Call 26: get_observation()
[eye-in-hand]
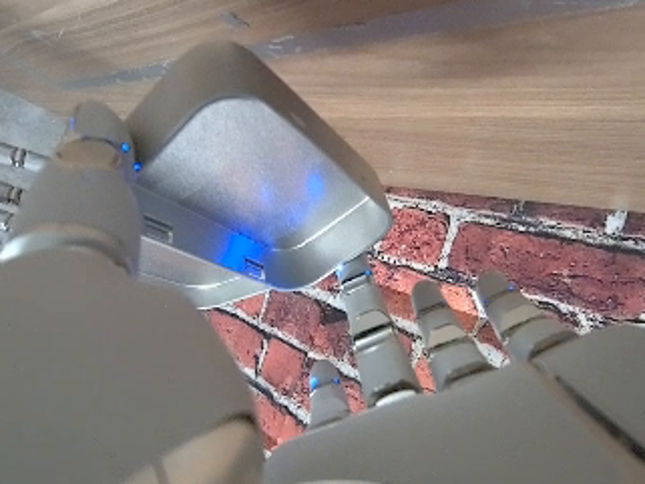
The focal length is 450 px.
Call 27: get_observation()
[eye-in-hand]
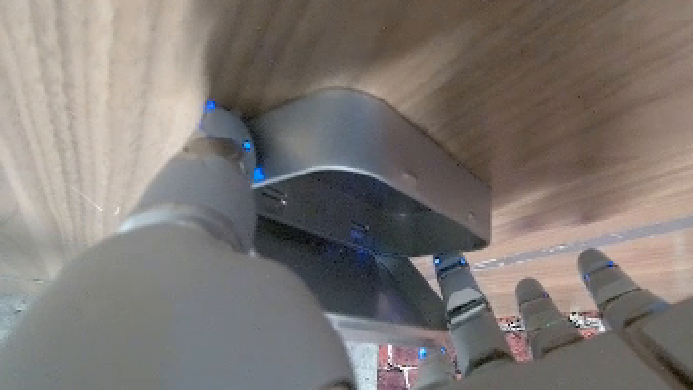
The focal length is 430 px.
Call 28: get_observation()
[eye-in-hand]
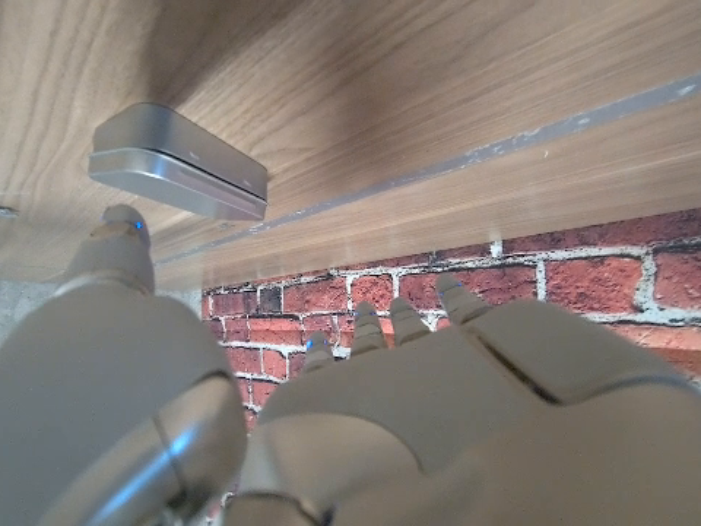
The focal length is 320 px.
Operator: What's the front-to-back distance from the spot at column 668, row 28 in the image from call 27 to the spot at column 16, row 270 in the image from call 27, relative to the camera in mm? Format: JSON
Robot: {"value_mm": 382}
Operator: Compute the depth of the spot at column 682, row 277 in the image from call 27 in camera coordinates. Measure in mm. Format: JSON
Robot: {"value_mm": 277}
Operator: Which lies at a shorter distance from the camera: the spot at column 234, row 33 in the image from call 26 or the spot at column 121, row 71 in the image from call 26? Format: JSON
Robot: {"value": "spot at column 234, row 33 in the image from call 26"}
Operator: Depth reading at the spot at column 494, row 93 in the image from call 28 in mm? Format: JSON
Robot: {"value_mm": 163}
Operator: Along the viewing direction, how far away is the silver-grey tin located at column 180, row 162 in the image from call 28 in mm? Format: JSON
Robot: {"value_mm": 154}
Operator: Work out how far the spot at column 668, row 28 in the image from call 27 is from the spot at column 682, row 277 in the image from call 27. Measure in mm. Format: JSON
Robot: {"value_mm": 278}
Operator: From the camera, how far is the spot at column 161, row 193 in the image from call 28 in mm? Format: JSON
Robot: {"value_mm": 170}
